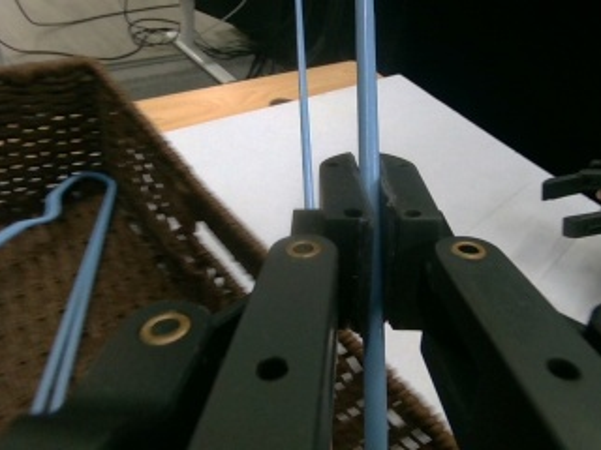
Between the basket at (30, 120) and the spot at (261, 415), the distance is 35.2 centimetres.
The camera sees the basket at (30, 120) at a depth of 32.1 centimetres.
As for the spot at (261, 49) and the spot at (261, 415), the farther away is the spot at (261, 49).
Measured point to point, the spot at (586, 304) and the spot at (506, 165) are 23.8 centimetres apart.
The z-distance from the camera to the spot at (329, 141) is 52.6 centimetres.
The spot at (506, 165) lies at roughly 57.2 centimetres from the camera.
